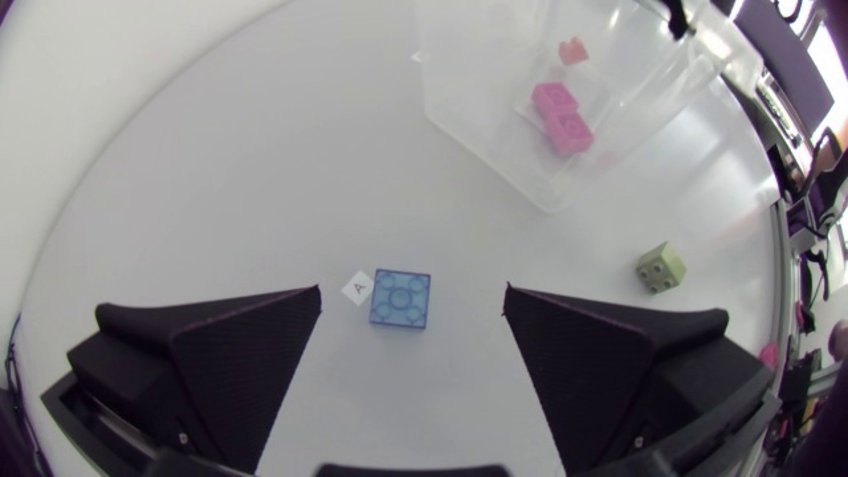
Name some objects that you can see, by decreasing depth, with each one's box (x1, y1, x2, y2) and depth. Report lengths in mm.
1. green toy block: [636, 241, 686, 294]; 163 mm
2. blue toy block: [370, 269, 431, 329]; 160 mm
3. clear plastic container: [416, 0, 753, 212]; 146 mm
4. pink toy block: [545, 113, 594, 156]; 140 mm
5. pink toy block: [531, 82, 578, 118]; 130 mm
6. pink toy block: [559, 37, 588, 65]; 98 mm

